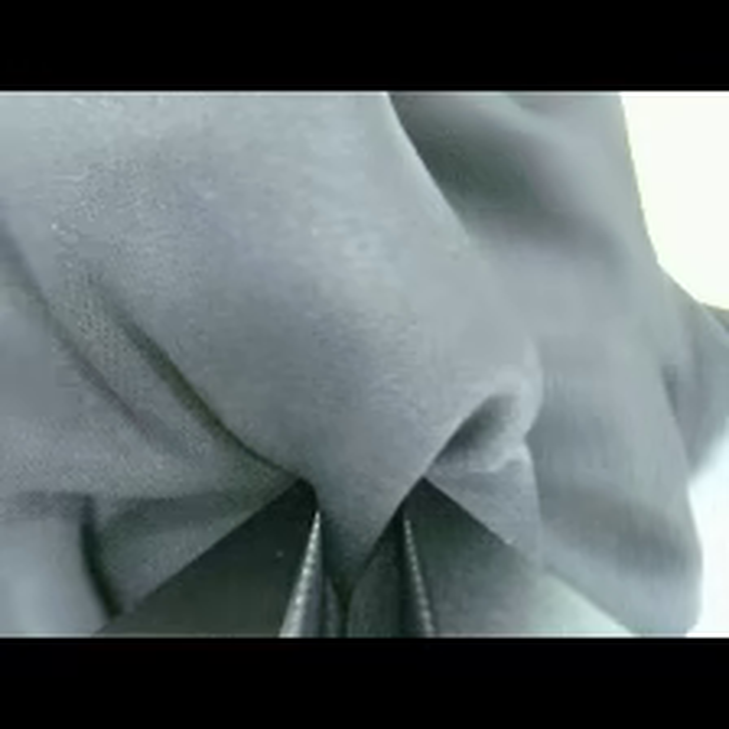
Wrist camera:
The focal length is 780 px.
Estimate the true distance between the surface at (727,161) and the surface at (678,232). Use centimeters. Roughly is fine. 2 cm.
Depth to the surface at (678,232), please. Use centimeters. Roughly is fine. 21 cm.
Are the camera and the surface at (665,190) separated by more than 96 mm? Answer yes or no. Yes.
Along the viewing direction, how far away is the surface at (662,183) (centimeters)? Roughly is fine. 21 cm.
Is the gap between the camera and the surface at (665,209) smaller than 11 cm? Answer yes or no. No.
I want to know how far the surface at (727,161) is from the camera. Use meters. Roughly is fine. 0.21 m.
